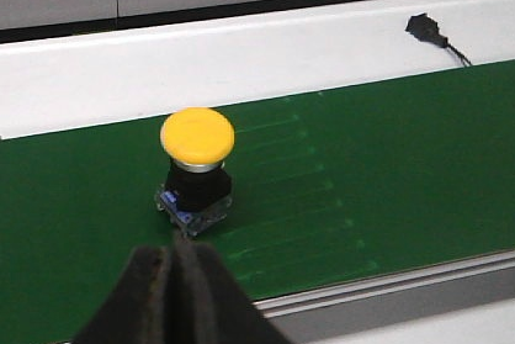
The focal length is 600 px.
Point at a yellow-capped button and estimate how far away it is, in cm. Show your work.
Pixel: (196, 136)
Edges: (160, 136), (233, 136)
Apparent span = 233 - 160 = 73 px
Actual span ~ 3.7 cm
Depth = focal length * actual span / apparent span = 600 * 3.7 / 73 = 30.4 cm
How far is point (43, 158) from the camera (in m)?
0.393
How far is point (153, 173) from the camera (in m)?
0.385
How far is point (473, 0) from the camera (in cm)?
62.4
